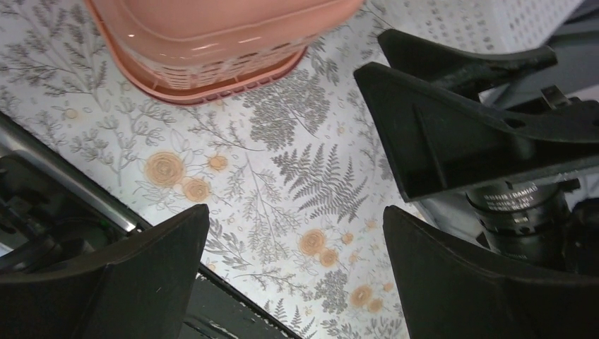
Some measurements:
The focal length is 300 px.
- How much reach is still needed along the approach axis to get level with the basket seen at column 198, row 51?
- Approx. 0.066 meters
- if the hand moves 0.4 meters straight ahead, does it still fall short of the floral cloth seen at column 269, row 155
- Nope
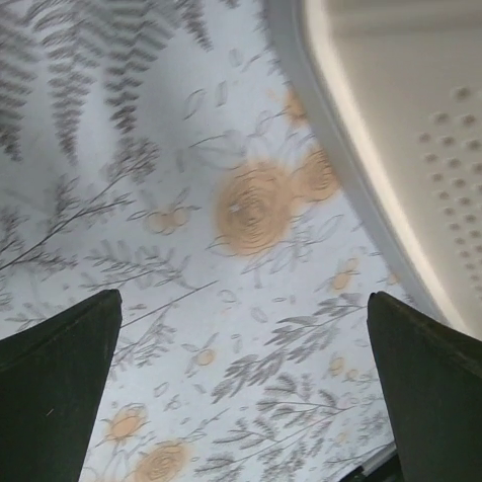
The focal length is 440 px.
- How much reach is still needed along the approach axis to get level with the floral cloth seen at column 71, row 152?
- Approx. 0.042 meters
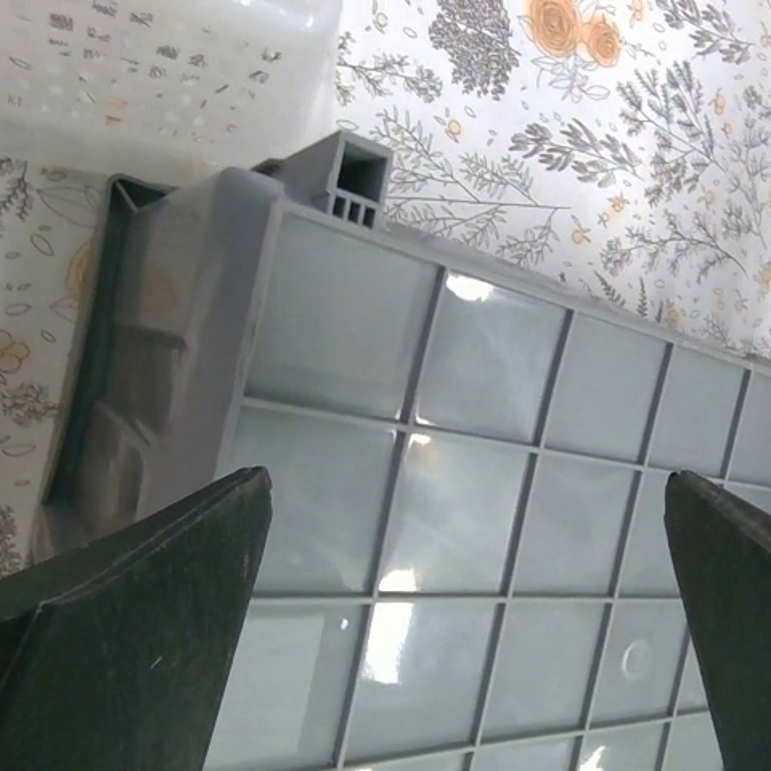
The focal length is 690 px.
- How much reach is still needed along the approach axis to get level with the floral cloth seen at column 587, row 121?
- Approx. 0.329 meters
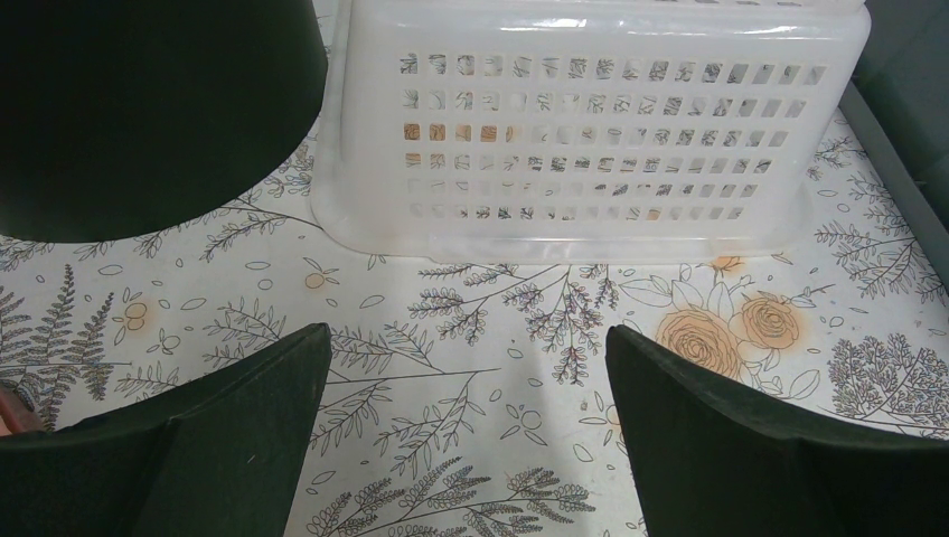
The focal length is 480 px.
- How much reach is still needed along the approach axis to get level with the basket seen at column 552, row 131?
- Approx. 0.089 meters
